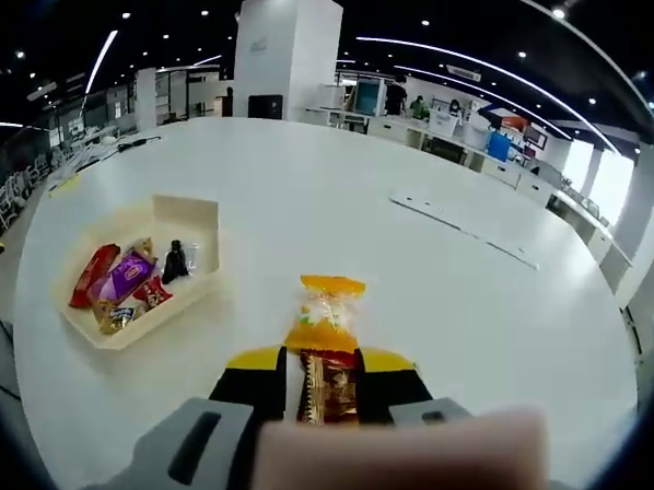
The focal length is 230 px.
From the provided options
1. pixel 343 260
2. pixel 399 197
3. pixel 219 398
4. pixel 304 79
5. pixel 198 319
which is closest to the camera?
pixel 219 398

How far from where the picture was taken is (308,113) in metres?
2.585

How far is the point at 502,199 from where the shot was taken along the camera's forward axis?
0.516m

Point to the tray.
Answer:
(187, 214)

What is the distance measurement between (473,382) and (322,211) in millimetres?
263

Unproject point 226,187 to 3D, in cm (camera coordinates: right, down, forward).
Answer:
(-16.3, -9.4, 34.4)

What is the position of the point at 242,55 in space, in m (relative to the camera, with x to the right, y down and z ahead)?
(-1.120, -2.569, 2.166)

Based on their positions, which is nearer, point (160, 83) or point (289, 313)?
point (289, 313)

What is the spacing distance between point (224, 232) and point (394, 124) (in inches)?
84.78

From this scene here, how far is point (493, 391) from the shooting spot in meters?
0.121

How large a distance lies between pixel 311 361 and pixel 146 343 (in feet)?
0.421

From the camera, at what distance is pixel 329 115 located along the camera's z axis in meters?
2.593

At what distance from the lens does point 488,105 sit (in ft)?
13.946

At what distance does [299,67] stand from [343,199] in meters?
2.742

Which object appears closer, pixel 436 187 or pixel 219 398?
pixel 219 398

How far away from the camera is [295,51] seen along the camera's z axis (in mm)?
1963

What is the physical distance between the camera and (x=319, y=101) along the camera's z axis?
2224mm

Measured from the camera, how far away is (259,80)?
2292 mm
